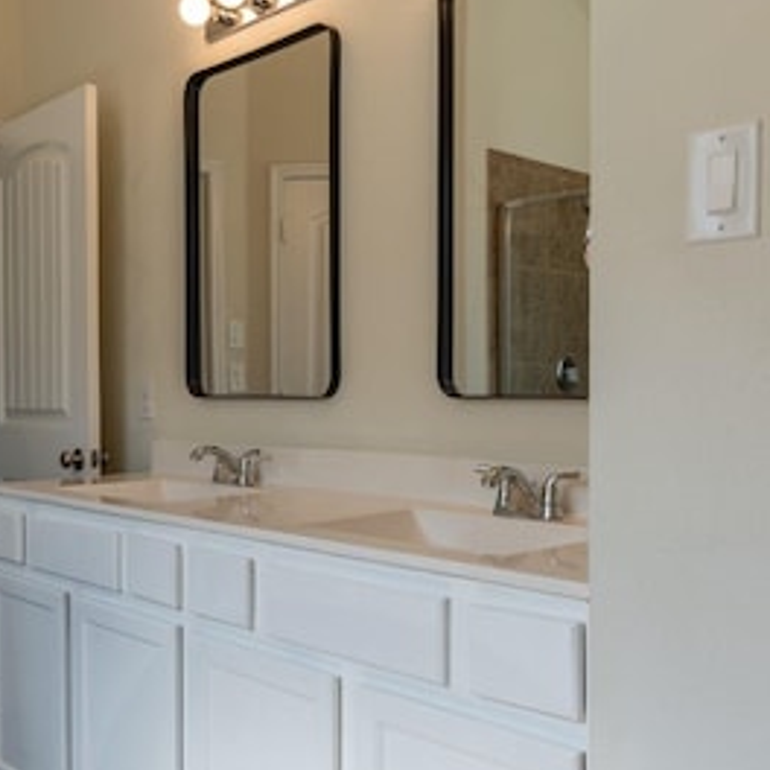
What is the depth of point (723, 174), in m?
0.960
